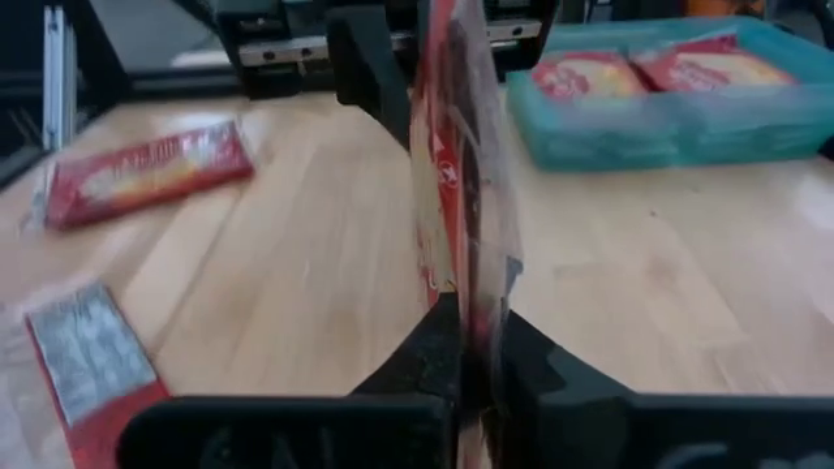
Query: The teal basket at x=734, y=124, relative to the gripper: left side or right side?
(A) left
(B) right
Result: B
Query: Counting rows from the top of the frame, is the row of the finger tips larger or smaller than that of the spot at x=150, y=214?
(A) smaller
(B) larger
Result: B
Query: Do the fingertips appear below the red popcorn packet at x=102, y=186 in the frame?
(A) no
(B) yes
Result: B
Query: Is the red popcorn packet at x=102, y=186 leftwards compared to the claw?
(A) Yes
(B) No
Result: A
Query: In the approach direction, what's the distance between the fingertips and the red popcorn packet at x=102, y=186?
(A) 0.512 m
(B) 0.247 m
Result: B
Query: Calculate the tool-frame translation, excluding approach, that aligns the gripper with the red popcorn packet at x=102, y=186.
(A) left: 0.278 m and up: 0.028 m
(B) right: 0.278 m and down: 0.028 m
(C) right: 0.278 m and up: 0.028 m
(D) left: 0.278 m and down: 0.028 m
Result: D
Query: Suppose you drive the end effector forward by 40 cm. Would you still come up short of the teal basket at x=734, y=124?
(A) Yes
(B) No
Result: B
